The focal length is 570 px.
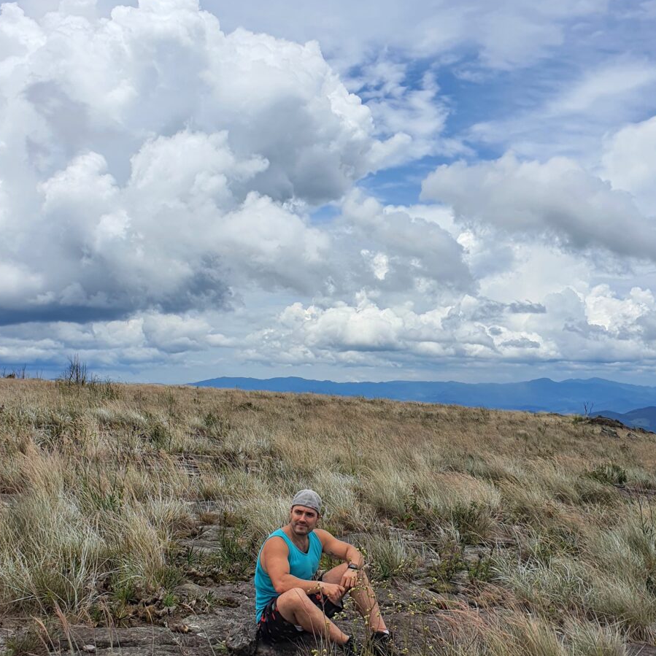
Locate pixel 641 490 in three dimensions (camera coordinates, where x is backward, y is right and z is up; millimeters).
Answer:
(-12306, 6885, -3587)

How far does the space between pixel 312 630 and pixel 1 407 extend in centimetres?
1041

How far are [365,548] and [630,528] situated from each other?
3772mm

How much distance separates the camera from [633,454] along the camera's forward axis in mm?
18612

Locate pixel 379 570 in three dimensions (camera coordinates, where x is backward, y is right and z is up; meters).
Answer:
(-5.81, 0.53, -2.50)

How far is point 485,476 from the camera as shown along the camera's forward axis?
464 inches

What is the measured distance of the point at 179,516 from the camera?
6814mm

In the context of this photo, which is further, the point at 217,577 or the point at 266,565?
the point at 217,577

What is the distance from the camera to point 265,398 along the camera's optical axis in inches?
1054

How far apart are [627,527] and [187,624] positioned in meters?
5.87

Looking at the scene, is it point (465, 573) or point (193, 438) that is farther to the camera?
point (193, 438)

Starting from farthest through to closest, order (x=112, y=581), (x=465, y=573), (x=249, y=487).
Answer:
(x=249, y=487), (x=465, y=573), (x=112, y=581)

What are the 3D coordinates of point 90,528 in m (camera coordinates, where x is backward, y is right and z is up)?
(-5.52, -2.29, -1.95)

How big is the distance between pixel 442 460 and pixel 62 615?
406 inches

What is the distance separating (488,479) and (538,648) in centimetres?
781

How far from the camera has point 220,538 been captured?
20.1 feet

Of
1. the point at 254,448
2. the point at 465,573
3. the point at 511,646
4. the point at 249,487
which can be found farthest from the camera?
the point at 254,448

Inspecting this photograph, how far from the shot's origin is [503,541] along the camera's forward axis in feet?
24.0

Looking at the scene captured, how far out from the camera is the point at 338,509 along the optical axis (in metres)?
7.91

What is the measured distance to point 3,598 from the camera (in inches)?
168

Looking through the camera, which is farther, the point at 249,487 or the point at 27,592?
the point at 249,487

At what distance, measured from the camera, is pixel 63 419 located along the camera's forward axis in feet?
36.9

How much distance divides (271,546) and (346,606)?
1028 millimetres
